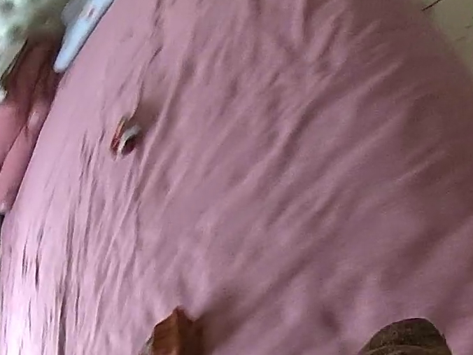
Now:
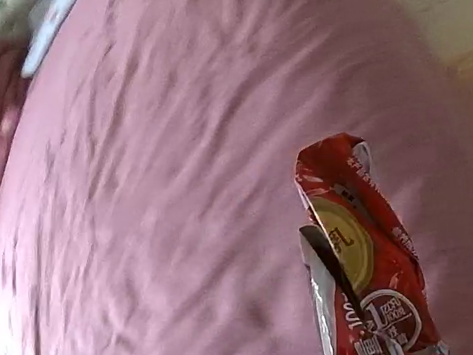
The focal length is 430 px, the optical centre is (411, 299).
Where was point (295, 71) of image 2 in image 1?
[371, 92]
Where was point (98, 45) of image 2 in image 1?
[143, 46]
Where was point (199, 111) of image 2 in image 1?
[267, 122]
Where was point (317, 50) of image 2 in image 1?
[391, 77]
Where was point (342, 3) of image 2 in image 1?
[411, 33]
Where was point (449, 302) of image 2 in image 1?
out of view
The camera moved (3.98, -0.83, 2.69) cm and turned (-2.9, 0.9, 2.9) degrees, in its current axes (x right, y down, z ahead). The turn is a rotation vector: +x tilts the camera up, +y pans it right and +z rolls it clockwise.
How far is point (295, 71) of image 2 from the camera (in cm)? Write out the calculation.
Same point in image 1: (371, 92)
Lens distortion: too large to triangulate
Depth by eye ≈ 27.8 cm
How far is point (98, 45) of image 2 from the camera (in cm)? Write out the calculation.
Same point in image 1: (143, 46)
Lens distortion: too large to triangulate
Depth by eye ≈ 51.3 cm
